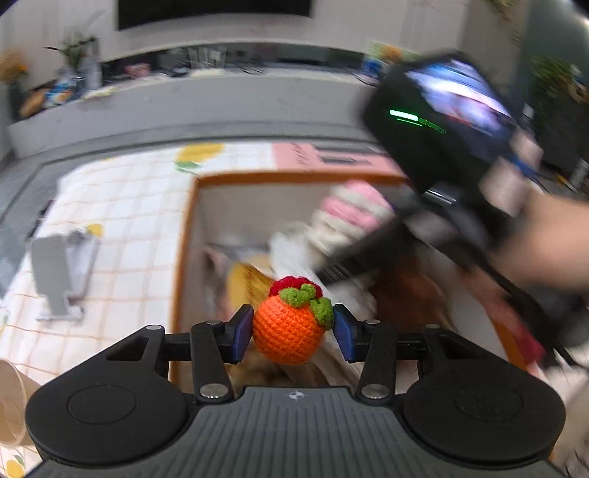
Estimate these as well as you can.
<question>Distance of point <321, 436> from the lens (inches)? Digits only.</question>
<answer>1.9</answer>
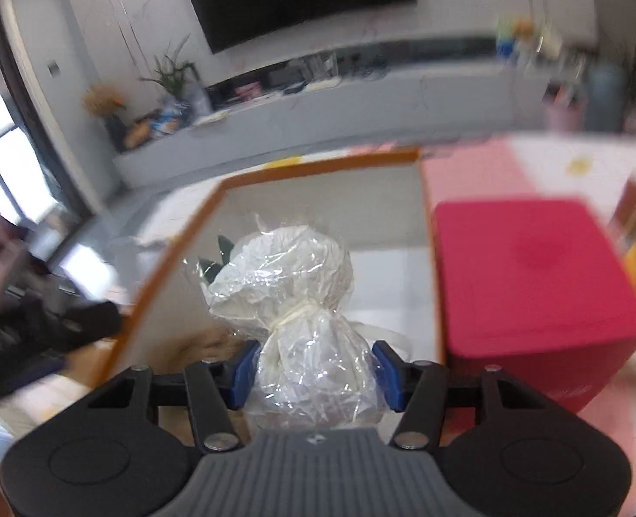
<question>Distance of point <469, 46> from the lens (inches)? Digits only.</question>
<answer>52.5</answer>
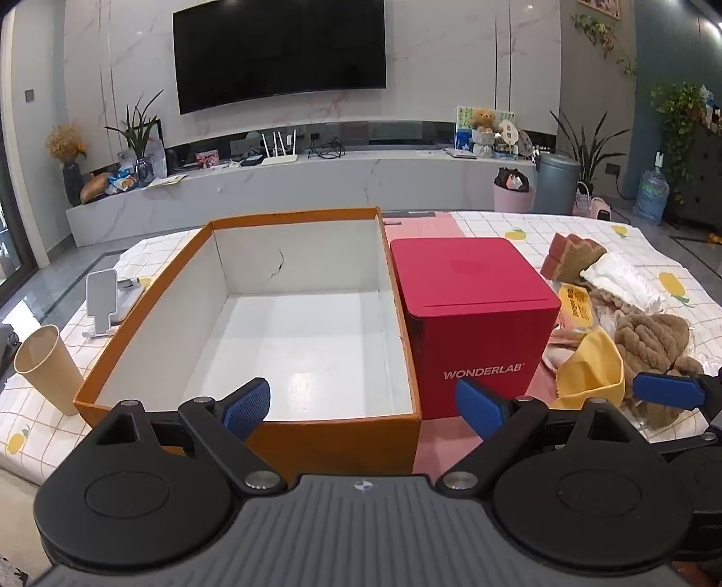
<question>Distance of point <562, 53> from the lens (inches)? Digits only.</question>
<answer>55.0</answer>
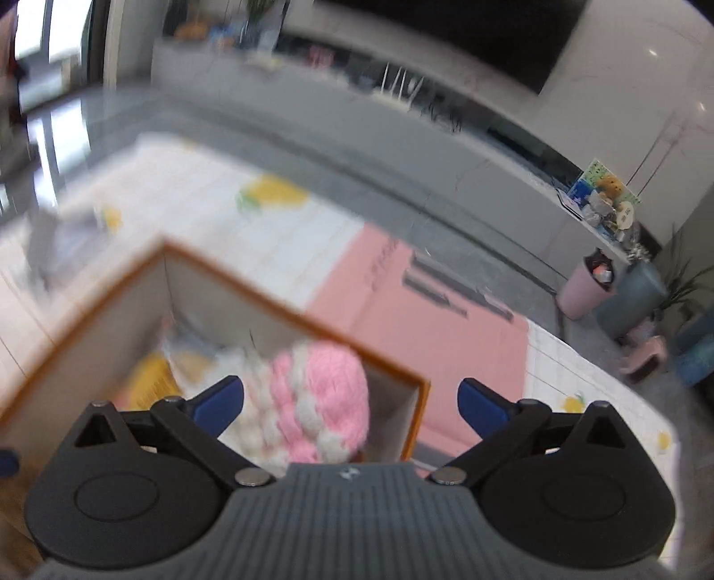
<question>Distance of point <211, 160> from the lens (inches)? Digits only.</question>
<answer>16.3</answer>
